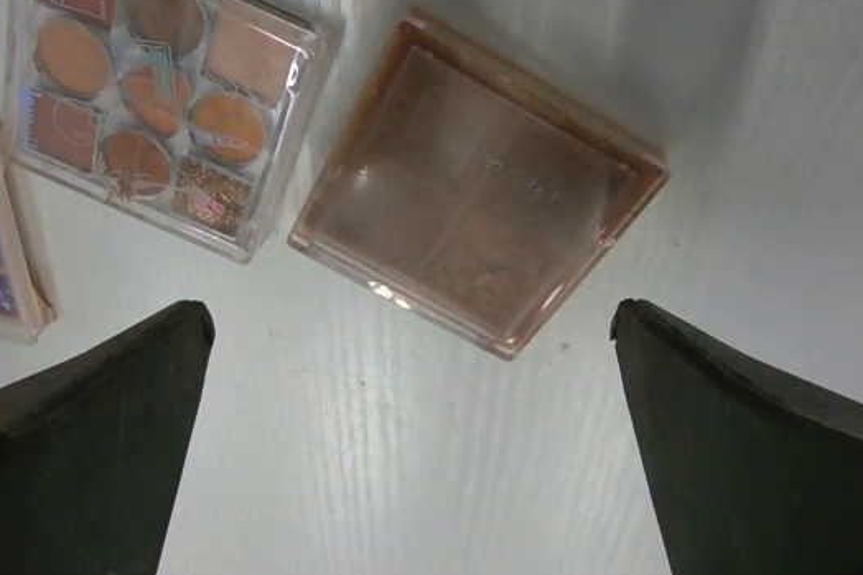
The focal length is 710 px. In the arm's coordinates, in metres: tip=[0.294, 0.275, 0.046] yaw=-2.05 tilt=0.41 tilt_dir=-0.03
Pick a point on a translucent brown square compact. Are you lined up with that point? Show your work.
Translucent brown square compact: at (485, 185)
Where the gripper would land: (434, 236)
Error right in the picture ≈ 0.012 m
Error up in the picture ≈ 0.015 m
Picture right, in the arm's axes = (cos(yaw), sin(yaw)) = (cos(-2.05), sin(-2.05)) = (-0.461, -0.887)
Picture up, in the arm's axes = (-sin(yaw), cos(yaw)) = (0.887, -0.461)
Move = error right × picture right + error up × picture up = 0.012 × (-0.461, -0.887) + 0.015 × (0.887, -0.461) = (0.008, -0.018) m
New position = tip + move = (0.294, 0.275) + (0.008, -0.018) = (0.302, 0.257) m
Distance to move = √(0.008² + (-0.018)²) = 0.01970 m
Lined up (within 0.02 m)? 0.01970 < 0.02, so yes
